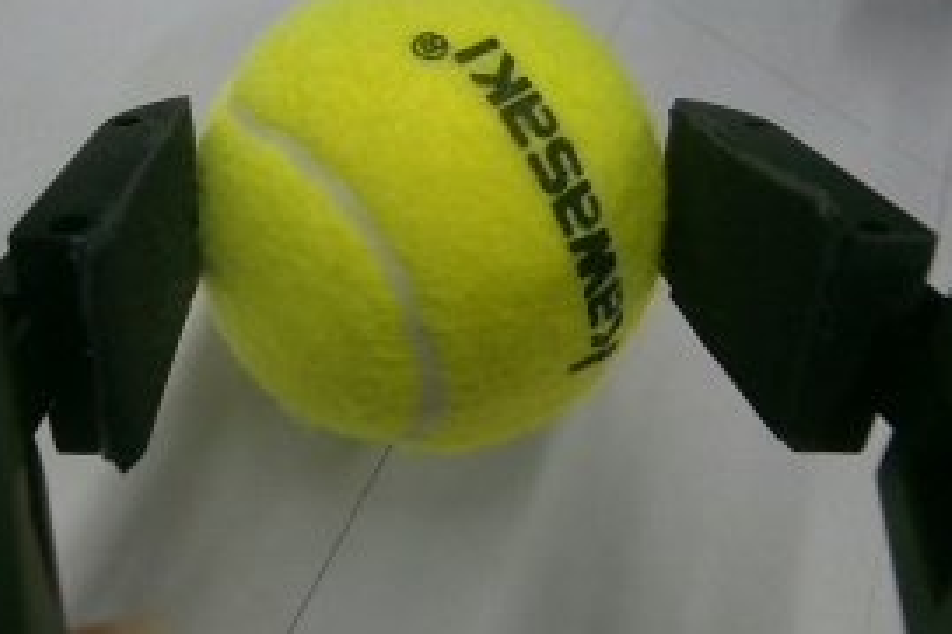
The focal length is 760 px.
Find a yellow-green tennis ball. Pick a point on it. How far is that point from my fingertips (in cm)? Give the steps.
Where the fingertips would meet: pixel (414, 188), depth: about 10.8 cm
Yellow-green tennis ball: pixel (435, 169), depth: about 7.8 cm
Ahead = object depth - fingertip depth = 7.8 - 10.8 = -3.0 cm
Right of the fingertips: about 0.1 cm
Down from the fingertips: about -0.1 cm
Straight-line distance = sqrt(ahead^2 + right^2 + down^2) = sqrt((-3.0)^2 + 0.1^2 + (-0.1)^2) = 3.0 cm
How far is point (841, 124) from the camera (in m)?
0.192
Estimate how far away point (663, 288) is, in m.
0.157
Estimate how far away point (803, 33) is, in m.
0.204
